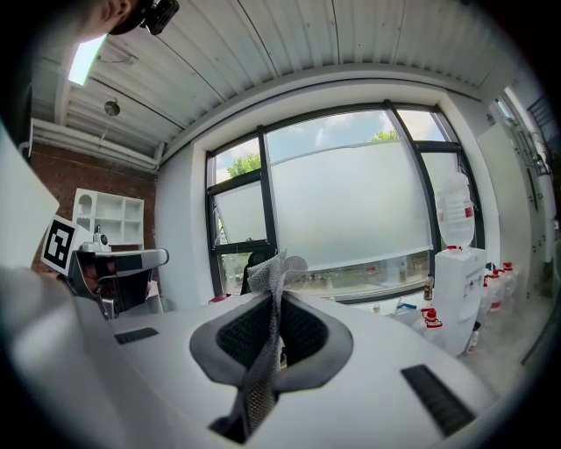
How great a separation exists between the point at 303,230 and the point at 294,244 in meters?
0.179

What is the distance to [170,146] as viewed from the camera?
1615 mm

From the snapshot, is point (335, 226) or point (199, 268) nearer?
point (335, 226)

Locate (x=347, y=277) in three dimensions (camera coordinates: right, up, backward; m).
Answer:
(0.719, -0.512, -1.211)

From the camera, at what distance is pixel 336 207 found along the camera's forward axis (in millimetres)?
1245

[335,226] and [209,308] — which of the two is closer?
[209,308]

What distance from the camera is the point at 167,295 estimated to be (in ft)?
5.395

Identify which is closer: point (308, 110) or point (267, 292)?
point (267, 292)

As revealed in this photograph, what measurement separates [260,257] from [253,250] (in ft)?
0.605

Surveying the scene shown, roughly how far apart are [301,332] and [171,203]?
225.4 cm

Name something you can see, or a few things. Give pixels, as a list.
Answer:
- grey mesh cloth (273, 272)

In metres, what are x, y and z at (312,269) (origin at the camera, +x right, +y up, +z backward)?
(0.366, -0.437, -1.309)

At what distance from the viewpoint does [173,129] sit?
143.7 cm

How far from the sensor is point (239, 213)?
1.620 meters

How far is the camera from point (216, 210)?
5.761 feet

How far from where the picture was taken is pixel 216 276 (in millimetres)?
1652

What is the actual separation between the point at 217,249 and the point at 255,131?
5.430 ft

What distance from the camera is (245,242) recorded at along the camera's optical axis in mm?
1488
